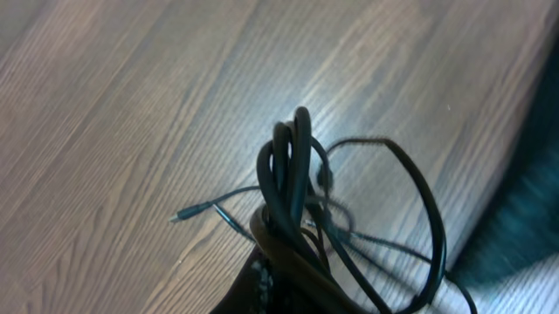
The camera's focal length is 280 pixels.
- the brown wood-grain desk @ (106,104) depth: 36 centimetres
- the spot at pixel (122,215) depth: 34 centimetres
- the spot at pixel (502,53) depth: 30 centimetres
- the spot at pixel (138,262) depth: 33 centimetres
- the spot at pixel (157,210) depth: 34 centimetres
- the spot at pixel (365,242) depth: 30 centimetres
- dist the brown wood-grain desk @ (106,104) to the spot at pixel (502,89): 46 centimetres
